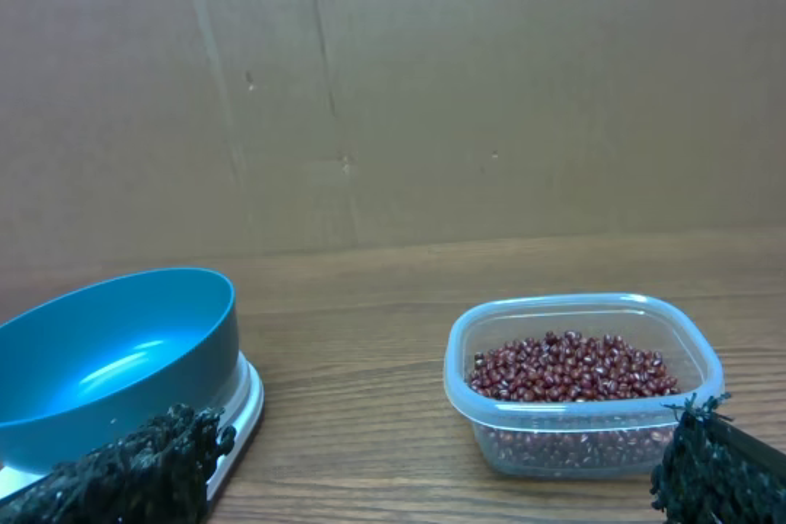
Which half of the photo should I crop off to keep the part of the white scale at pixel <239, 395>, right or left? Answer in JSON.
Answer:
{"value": "right"}
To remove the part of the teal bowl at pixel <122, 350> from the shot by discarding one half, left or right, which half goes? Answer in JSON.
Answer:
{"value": "left"}
